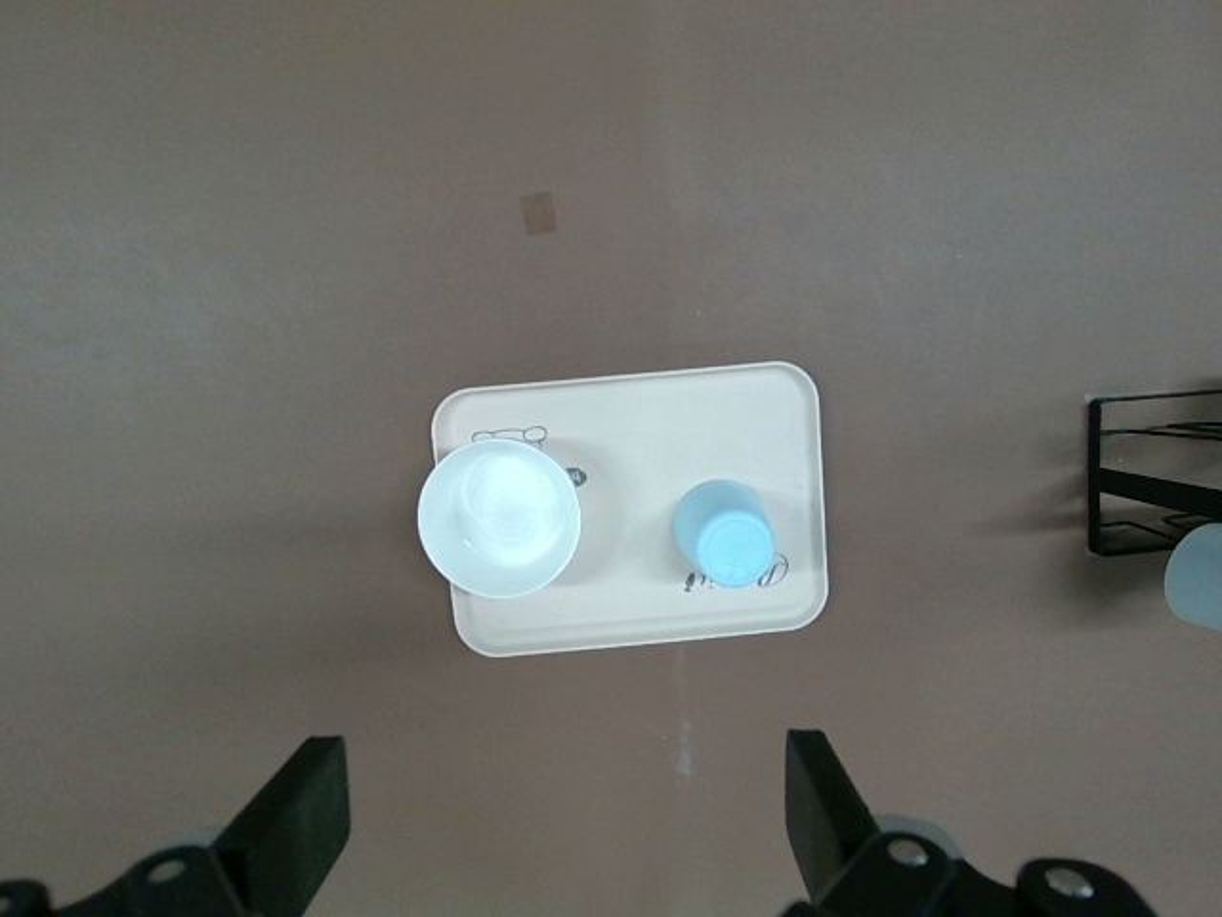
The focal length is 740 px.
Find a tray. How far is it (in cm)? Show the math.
Position in the image: (642, 438)
Endpoints: (622, 377), (645, 641)
Span in the image = sqrt((645 - 622)^2 + (641 - 377)^2) = 265 px
Real span ≈ 21.8 cm
Depth = focal length * real span / span in the image = 740 * 21.8 / 265 = 60.9 cm
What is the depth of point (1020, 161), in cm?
57.0
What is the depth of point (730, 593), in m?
0.609
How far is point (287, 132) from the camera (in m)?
0.555
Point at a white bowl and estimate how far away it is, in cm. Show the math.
Position in the image: (499, 520)
Endpoints: (419, 518), (579, 518)
Span in the image = 579 - 419 = 160 px
Real span ≈ 11.8 cm
Depth = focal length * real span / span in the image = 740 * 11.8 / 160 = 54.6 cm
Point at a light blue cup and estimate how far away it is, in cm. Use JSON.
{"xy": [722, 533], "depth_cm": 51.3}
